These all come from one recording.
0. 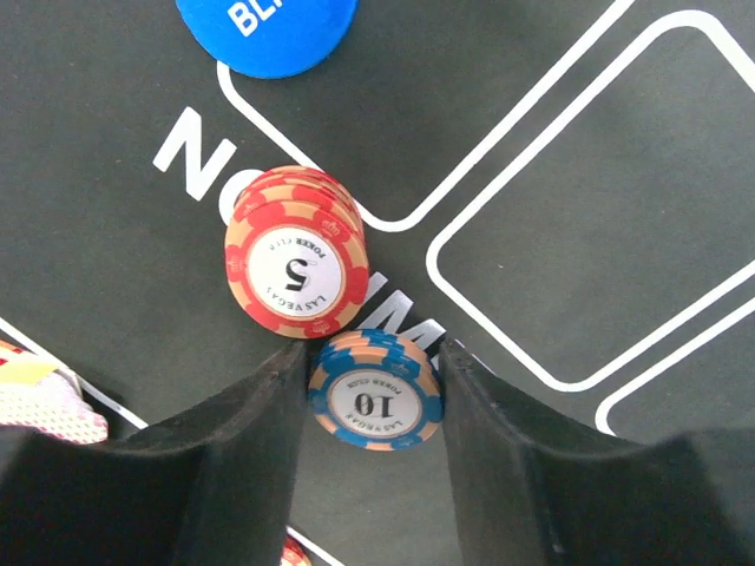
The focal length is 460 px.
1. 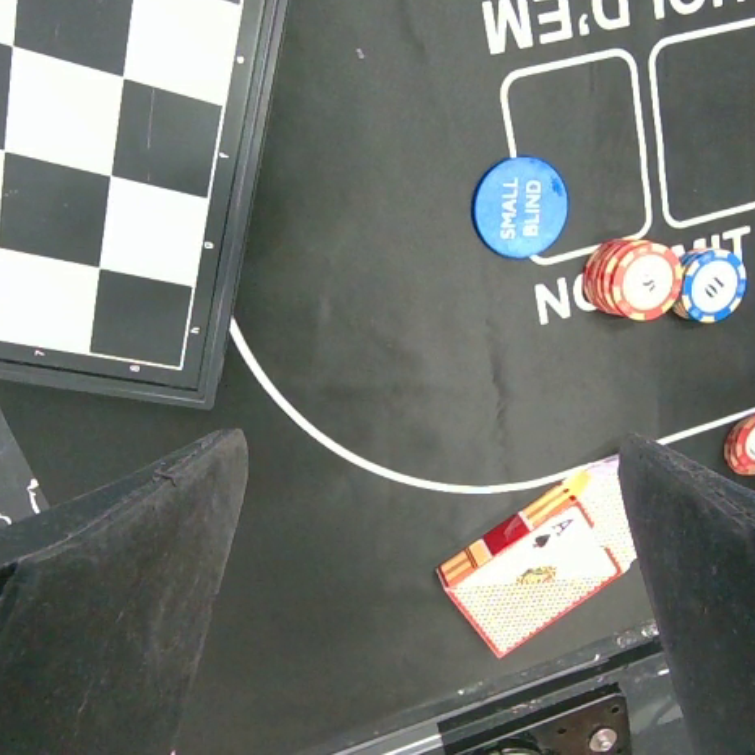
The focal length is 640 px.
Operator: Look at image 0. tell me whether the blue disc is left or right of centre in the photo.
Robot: left
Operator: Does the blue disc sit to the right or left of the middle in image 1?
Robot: right
